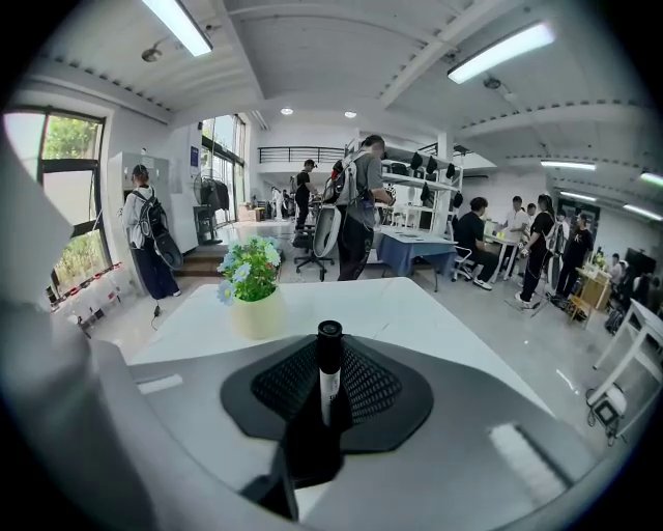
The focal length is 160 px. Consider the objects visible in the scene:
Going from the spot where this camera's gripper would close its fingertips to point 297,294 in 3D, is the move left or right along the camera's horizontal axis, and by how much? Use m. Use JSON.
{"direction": "left", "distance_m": 0.088}

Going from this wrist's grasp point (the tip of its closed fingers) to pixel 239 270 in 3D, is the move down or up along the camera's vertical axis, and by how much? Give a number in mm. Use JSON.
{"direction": "up", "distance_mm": 37}

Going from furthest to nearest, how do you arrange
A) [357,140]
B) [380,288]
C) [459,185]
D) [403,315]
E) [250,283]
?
[459,185], [357,140], [380,288], [403,315], [250,283]

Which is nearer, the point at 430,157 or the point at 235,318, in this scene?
the point at 235,318

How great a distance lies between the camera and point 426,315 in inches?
13.39

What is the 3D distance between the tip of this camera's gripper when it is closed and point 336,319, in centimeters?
24.0

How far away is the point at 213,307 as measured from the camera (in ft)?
1.096

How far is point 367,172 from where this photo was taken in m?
1.094

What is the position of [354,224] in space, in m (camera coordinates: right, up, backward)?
(0.180, 0.283, -1.213)

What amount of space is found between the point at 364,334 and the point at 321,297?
0.160 meters

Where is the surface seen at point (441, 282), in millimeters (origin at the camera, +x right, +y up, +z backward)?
(1617, -330, -2016)

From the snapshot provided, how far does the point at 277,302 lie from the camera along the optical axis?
0.285m

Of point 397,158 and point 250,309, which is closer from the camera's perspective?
point 250,309

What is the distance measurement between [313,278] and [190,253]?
2.323m

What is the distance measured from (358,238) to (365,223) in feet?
0.417

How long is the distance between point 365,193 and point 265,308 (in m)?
1.142

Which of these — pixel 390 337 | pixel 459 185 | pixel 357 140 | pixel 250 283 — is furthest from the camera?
pixel 459 185

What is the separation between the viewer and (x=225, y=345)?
0.238 m

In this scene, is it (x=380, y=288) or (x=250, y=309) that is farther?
(x=380, y=288)

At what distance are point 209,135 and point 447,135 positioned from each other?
19.814 ft

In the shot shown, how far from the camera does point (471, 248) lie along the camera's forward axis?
6.050 feet

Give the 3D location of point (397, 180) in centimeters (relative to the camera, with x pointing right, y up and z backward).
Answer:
(101.6, 123.7, -218.3)

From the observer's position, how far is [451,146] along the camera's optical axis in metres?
2.264

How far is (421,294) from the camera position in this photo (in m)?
0.434

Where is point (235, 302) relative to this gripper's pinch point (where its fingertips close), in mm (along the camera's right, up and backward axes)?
(-170, -24, -149)

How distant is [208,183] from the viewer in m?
2.904

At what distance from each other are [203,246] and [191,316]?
125.75 inches
